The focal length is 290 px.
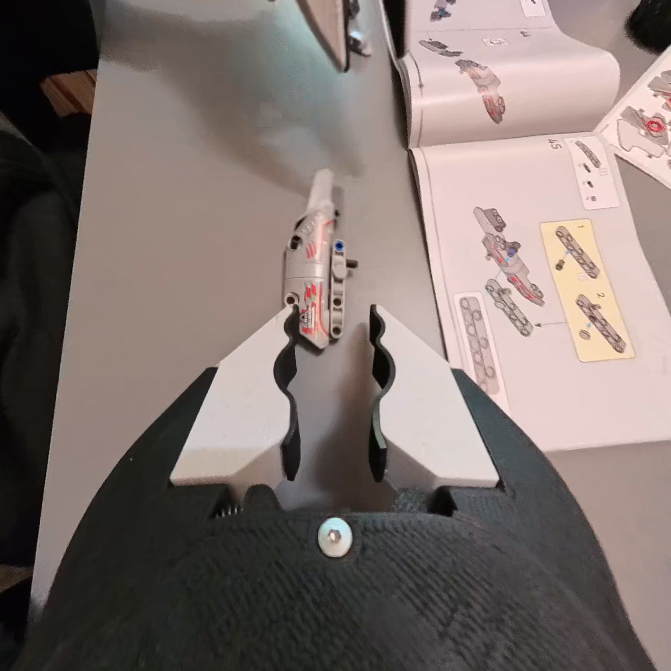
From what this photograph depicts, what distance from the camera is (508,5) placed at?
0.230 meters

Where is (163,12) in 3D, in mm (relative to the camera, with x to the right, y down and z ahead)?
(-140, -263, 236)

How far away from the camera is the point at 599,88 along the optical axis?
181 mm

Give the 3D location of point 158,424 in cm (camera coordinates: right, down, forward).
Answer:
(-4.5, 2.2, 7.3)

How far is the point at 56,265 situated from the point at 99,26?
8.62 inches

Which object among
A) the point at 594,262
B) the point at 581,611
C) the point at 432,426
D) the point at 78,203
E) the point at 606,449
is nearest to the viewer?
the point at 581,611

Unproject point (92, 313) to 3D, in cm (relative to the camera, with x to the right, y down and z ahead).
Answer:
(-14.3, -1.3, 17.2)

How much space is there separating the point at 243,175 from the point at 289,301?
10.1 cm

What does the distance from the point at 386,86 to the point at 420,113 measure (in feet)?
0.176

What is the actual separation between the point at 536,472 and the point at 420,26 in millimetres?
314

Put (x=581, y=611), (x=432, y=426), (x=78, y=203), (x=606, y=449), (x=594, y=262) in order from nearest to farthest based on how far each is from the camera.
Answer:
(x=581, y=611) → (x=432, y=426) → (x=606, y=449) → (x=594, y=262) → (x=78, y=203)

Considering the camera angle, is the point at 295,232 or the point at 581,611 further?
the point at 295,232

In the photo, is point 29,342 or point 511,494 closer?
point 511,494

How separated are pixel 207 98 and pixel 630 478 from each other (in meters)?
0.349

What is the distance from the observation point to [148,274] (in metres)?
0.178

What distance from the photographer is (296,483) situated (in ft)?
0.483

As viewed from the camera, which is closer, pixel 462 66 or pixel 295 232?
pixel 295 232

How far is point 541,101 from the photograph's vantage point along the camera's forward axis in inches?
7.22

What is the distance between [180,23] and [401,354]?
0.325m

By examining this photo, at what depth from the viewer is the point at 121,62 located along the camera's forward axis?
0.223 metres

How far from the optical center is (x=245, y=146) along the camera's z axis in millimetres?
202

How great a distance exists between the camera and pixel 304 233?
16.1 centimetres

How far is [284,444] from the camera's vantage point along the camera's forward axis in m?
0.070
